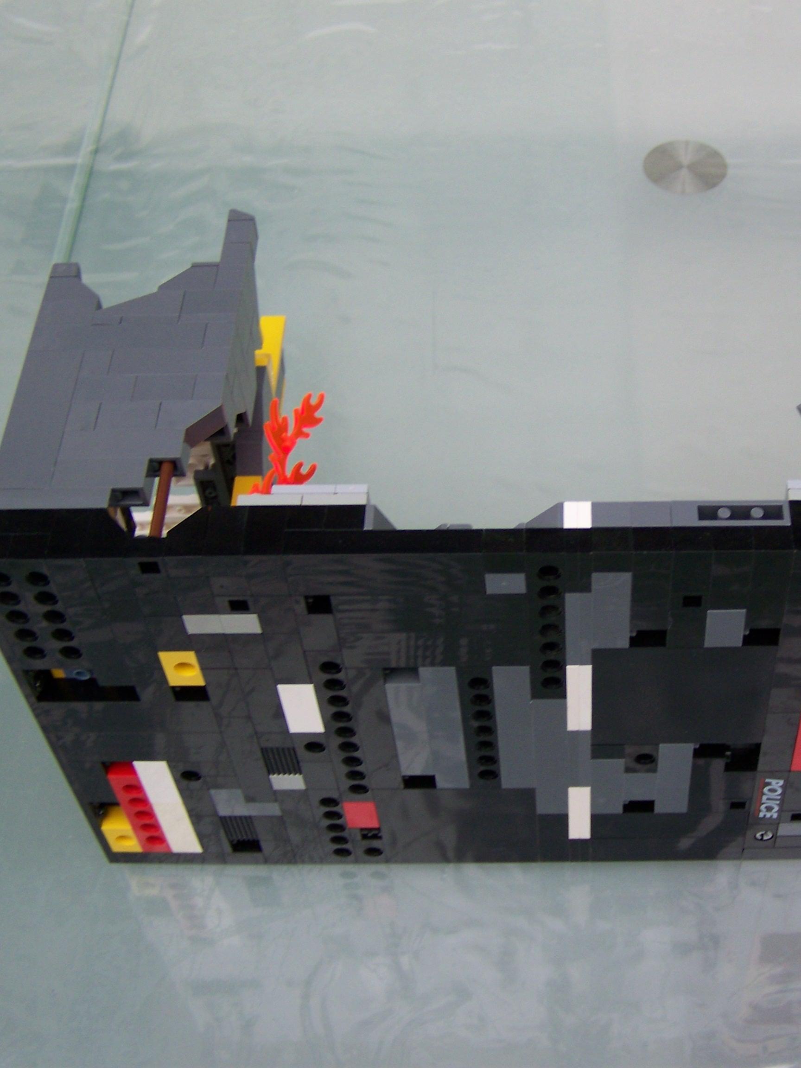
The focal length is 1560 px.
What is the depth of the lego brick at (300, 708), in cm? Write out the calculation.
Edge pixels: (294, 684), (307, 733)
Real span: about 1.4 cm
Span in the image = sqrt((307 - 294)^2 + (733 - 684)^2) = 51 px
Distance from the camera = focal length * real span / span in the image = 1560 * 1.4 / 51 = 42.8 cm
